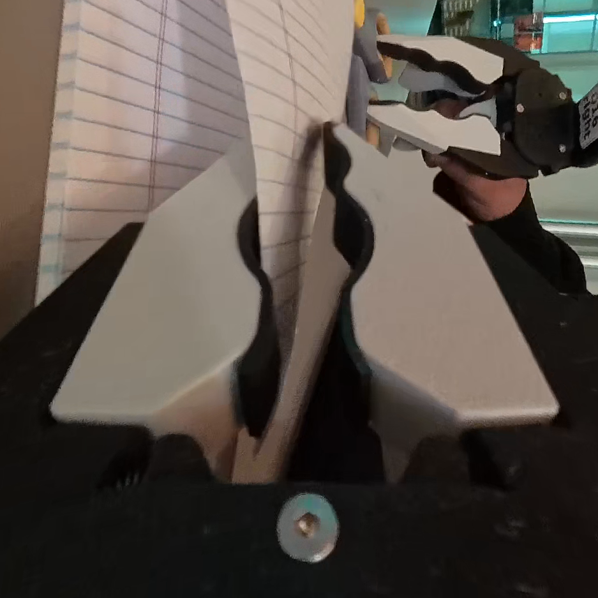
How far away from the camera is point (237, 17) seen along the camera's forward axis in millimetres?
109

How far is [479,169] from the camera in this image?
12.66 inches

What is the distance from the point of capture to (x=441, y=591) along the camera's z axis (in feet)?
0.17

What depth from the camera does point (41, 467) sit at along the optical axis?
0.07 metres

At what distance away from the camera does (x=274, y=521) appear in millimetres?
58

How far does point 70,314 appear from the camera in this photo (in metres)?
0.08

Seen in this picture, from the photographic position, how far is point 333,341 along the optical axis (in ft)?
1.02

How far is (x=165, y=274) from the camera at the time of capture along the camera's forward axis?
0.284 feet
